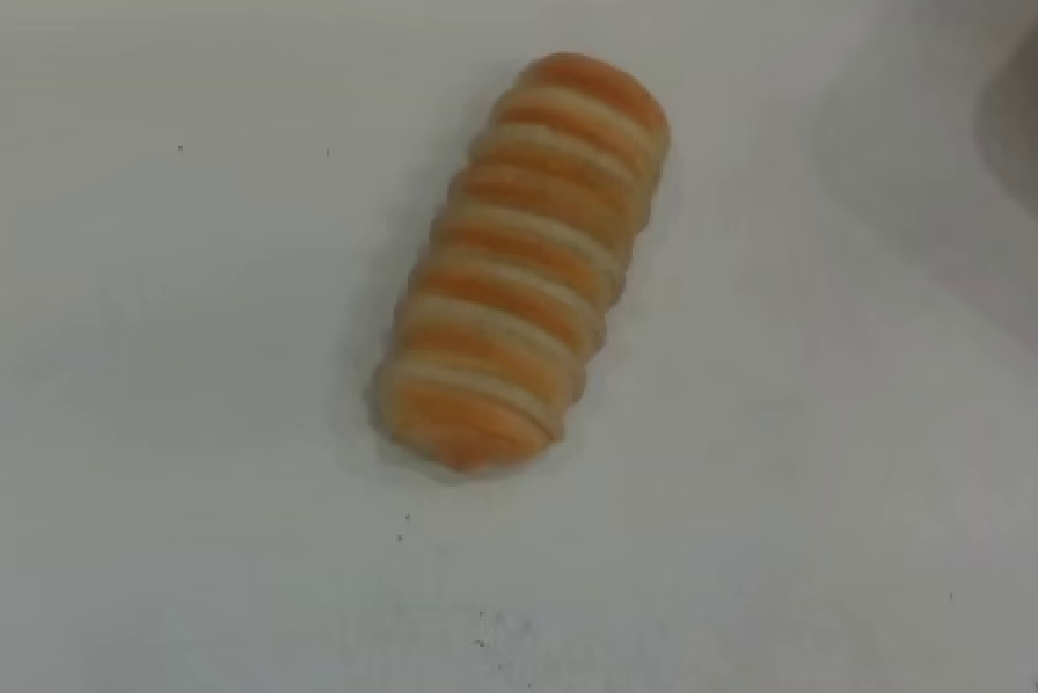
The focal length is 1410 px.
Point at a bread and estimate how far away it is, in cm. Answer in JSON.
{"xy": [501, 325], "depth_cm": 44.1}
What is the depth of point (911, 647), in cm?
46.3
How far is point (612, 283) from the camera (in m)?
0.46
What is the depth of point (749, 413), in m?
0.48
